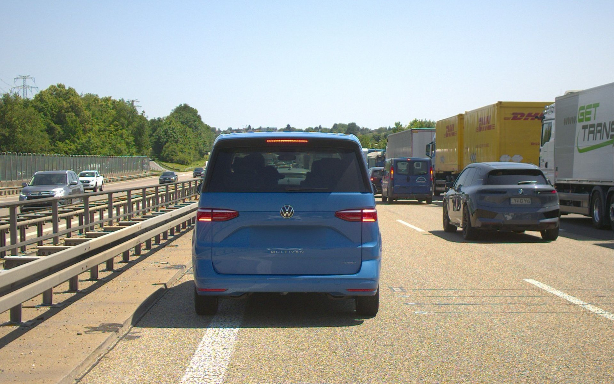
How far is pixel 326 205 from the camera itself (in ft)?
34.0

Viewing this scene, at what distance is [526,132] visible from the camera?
4189 centimetres

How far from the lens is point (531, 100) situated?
41.9 m

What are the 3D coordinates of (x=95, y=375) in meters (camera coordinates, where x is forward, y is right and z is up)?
(8.10, -1.55, -1.37)

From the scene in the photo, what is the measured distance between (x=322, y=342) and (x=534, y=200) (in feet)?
44.4

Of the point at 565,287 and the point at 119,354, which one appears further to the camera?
the point at 565,287

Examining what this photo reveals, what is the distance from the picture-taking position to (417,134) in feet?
228

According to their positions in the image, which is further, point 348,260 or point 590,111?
point 590,111

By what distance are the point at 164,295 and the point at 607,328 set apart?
4.99 metres

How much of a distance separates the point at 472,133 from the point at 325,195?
41.3m

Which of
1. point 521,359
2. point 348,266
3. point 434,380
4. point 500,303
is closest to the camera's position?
point 434,380

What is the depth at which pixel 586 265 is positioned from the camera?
17.7m

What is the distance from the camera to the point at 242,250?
1037 cm

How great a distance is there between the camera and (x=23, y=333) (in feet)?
31.3

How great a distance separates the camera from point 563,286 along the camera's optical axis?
14535 millimetres

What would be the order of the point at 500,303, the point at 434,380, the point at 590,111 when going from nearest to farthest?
the point at 434,380 < the point at 500,303 < the point at 590,111

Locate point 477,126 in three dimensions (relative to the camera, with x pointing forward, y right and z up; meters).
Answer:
(48.35, 7.61, 2.70)

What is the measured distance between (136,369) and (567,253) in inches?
515

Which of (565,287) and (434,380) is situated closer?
(434,380)

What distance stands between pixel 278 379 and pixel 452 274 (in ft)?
27.8

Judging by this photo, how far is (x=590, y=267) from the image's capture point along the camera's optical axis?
57.6ft

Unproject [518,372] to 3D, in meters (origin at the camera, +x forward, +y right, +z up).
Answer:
(8.38, 1.63, -1.40)

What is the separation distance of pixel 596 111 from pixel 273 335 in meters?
20.6
